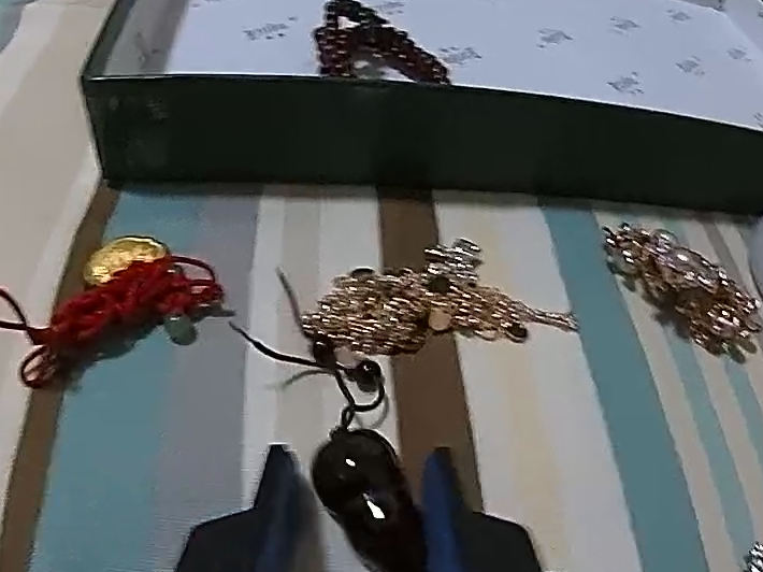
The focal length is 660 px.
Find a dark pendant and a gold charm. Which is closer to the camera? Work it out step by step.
Dark pendant: at (358, 473), depth ≈ 11.9 cm
Gold charm: at (131, 249), depth ≈ 15.8 cm
Comparison: 11.9 < 15.8
Closer: dark pendant
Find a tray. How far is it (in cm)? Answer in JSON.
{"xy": [615, 66], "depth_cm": 26.8}
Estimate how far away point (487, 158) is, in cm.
18.7
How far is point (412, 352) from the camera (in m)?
0.155
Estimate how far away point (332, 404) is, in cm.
14.3
